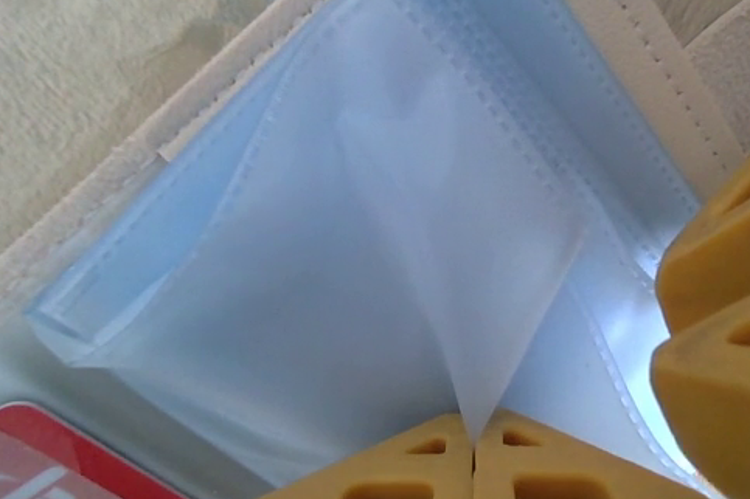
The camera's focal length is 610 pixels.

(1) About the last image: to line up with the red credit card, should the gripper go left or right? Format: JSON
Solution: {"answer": "left"}
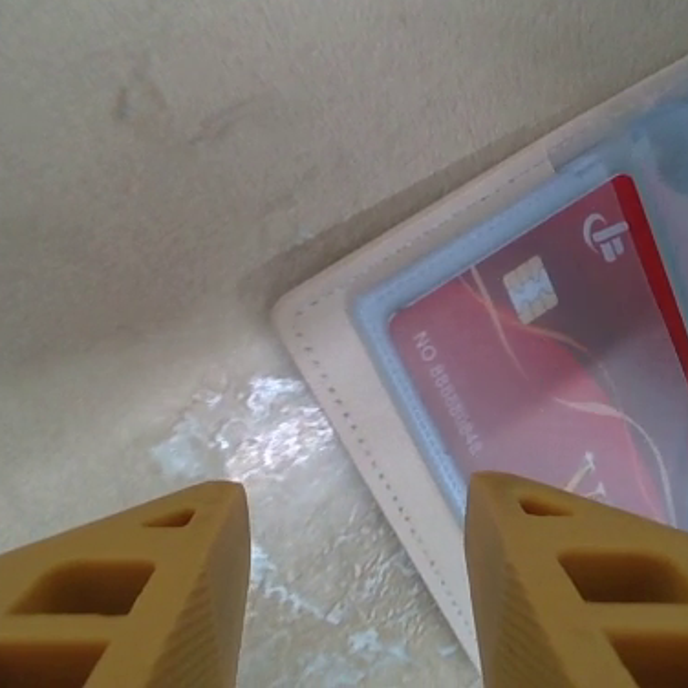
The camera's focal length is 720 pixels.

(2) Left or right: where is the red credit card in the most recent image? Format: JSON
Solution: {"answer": "right"}
